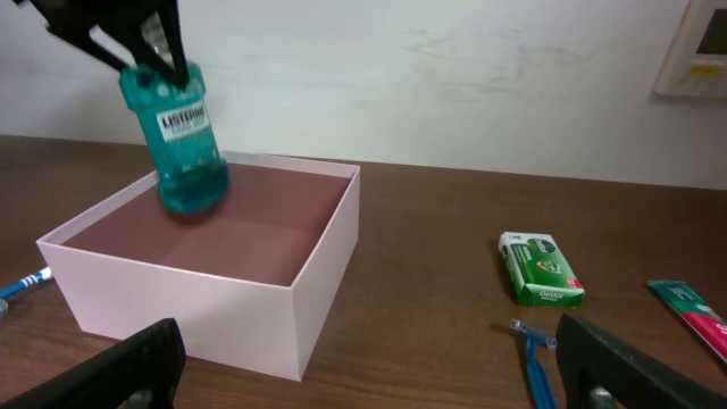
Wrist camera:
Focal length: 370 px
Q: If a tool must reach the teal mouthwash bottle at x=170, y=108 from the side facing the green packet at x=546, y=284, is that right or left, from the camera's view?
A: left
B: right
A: B: right
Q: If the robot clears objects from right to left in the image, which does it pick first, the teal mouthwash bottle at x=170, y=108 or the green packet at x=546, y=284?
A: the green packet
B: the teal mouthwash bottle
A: A: the green packet
